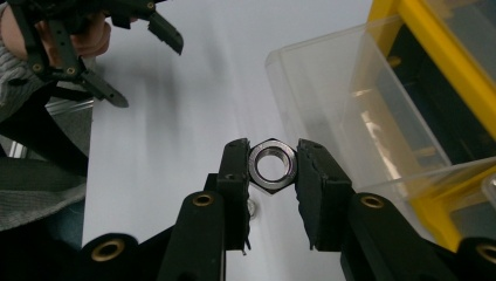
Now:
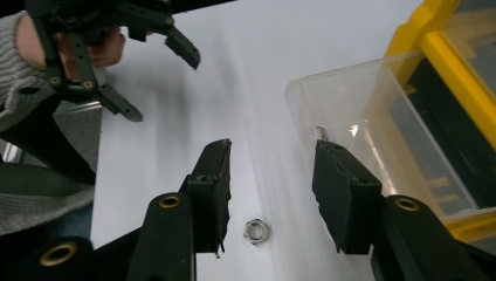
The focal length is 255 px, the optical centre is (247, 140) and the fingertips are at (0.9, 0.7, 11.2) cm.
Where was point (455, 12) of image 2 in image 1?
out of view
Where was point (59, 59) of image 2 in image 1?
[41, 47]
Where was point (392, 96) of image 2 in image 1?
[376, 67]
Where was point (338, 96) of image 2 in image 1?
[321, 68]
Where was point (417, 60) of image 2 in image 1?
[396, 27]
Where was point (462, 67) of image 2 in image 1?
[438, 28]
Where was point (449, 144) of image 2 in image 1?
[438, 116]
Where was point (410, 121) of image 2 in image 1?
[395, 94]
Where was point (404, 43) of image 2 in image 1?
[382, 8]
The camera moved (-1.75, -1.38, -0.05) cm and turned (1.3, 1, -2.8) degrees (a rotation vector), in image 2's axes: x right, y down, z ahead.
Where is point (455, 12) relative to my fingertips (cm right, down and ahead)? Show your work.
Same point in image 1: out of view, so can't triangulate
Estimated depth ≈ 16.8 cm
Right of the camera = (x - centre x) × depth / focal length = (455 - 247) × 16.8 / 255 = 13.7 cm
Down from the camera = (y - centre y) × depth / focal length = (12 - 140) × 16.8 / 255 = -8.4 cm
Offset = (right, down, depth) - fingertips = (13.7, -8.4, 16.8) - (0.9, 0.7, 11.2) = (12.8, -9.1, 5.6) cm
Between the fingers? no
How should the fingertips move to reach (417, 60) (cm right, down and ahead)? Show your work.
Same point in image 1: (396, 27)
Lens distortion: small
With the camera's turn undone = (396, 27) rotated by (-1.3, -1, 2.8) degrees = (394, 42)
Parallax in x = 394 - 417 = -23 px
Pixels from centre = 394 - 247 = 147 px
Depth = (focal length × move right - pixels from centre × move ahead) / parallax = (255 × (-1.75) - 147 × (-0.05)) / (-23) = (-446.25 - (-7.35)) / (-23) = -438.9 / (-23) = 19.1 cm
Right of the camera = (x - centre x) × depth / focal length = (417 - 247) × 19.1 / 255 = 12.7 cm
Down from the camera = (y - centre y) × depth / focal length = (60 - 140) × 19.1 / 255 = -6.0 cm
Offset = (right, down, depth) - fingertips = (12.7, -6.0, 19.1) - (0.9, 0.7, 11.2) = (11.8, -6.7, 7.9) cm
Between the fingers? no
